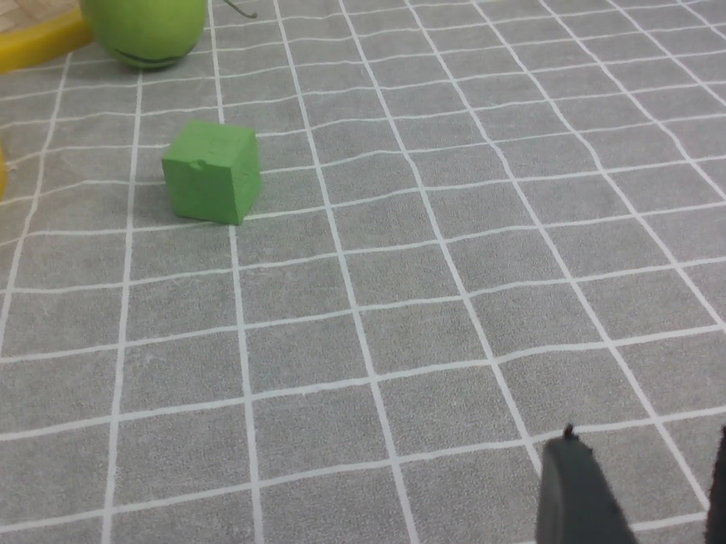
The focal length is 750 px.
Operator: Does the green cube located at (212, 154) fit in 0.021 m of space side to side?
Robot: no
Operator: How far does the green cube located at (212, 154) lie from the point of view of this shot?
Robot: 0.343 m
